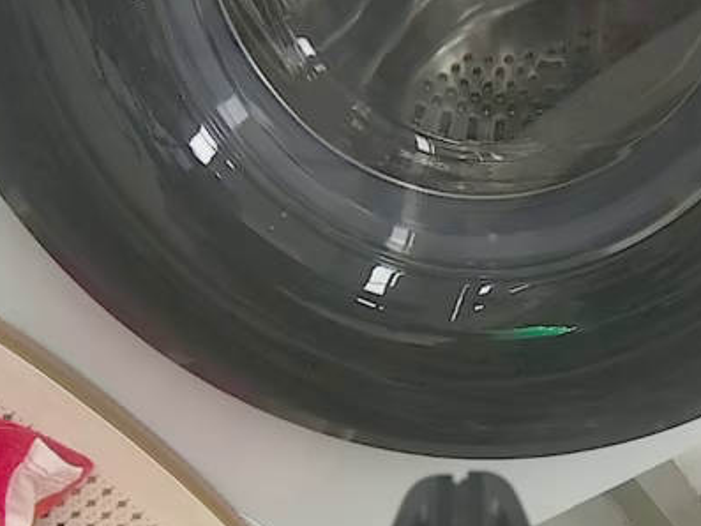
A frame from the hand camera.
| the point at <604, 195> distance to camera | 473 mm |
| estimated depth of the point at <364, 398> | 490 mm |
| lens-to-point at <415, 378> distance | 492 mm |
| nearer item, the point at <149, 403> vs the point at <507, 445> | the point at <507, 445> |
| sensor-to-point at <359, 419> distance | 490 mm |
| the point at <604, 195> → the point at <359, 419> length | 186 mm |
